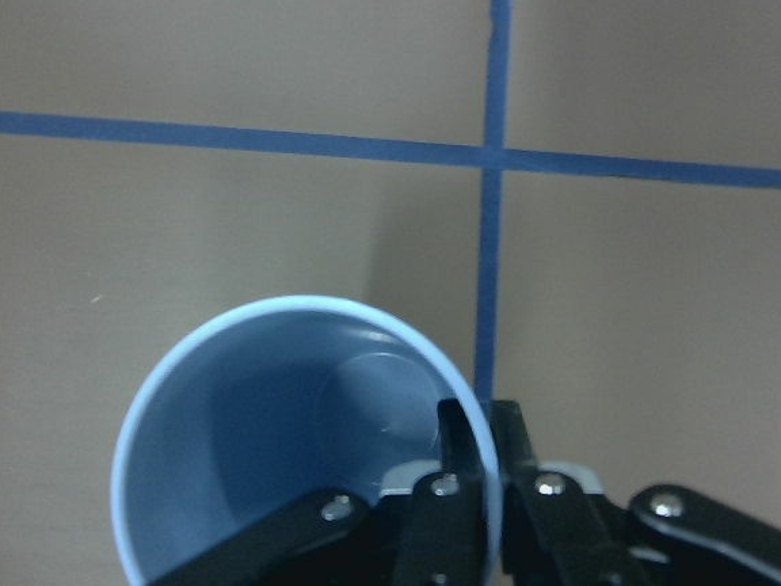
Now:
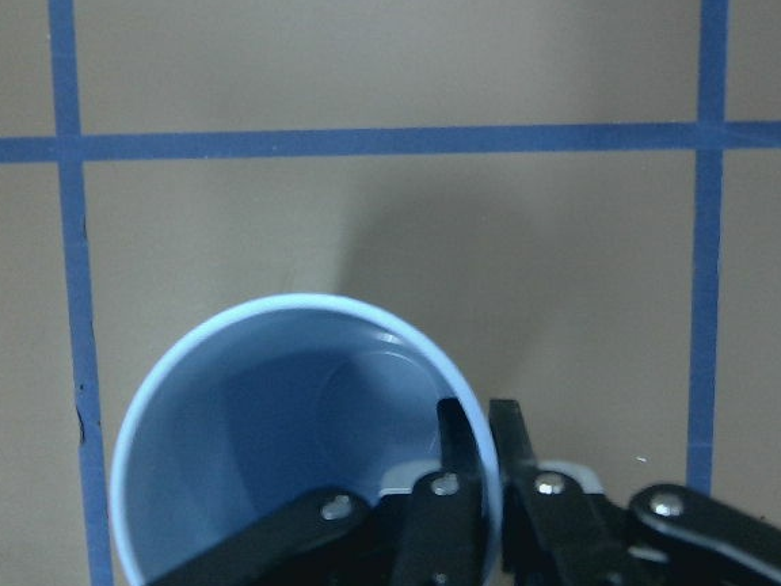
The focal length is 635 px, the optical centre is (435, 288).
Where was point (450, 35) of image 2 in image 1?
[297, 62]
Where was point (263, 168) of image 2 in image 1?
[136, 154]
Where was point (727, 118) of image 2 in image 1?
[508, 147]
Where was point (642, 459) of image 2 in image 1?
hidden
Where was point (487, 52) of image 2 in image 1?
[326, 78]
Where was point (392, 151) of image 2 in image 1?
[244, 149]
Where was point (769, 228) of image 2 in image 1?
[537, 234]
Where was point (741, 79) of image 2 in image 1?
[519, 118]
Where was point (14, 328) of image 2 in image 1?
out of view
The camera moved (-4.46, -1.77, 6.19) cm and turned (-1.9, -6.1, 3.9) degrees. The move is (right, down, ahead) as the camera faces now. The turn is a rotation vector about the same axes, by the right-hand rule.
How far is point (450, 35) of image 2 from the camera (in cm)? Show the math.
Same point in image 1: (297, 62)
Lens distortion: small
With the camera's turn undone = (297, 62) rotated by (1.9, 6.1, -3.9) degrees = (350, 50)
Shift in x = 350 − 450 = -100 px
Pixels from centre = 350 − 435 = -85 px
Depth = (focal length × move right − pixels from centre × move ahead) ÷ shift = (635 × (-4.46) − (-85) × 6.19) ÷ (-100) = (-2832.1 − (-526.15)) ÷ (-100) = -2305.95 ÷ (-100) = 23.1 cm
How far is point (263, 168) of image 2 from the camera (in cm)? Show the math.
Same point in image 1: (136, 154)
Lens distortion: small
With the camera's turn undone = (136, 154) rotated by (1.9, 6.1, -3.9) degrees = (205, 156)
Shift in x = 205 − 263 = -58 px
Pixels from centre = 205 − 435 = -230 px
Depth = (focal length × move right − pixels from centre × move ahead) ÷ shift = (635 × (-4.46) − (-230) × 6.19) ÷ (-58) = (-2832.1 − (-1423.7)) ÷ (-58) = -1408.4 ÷ (-58) = 24.3 cm
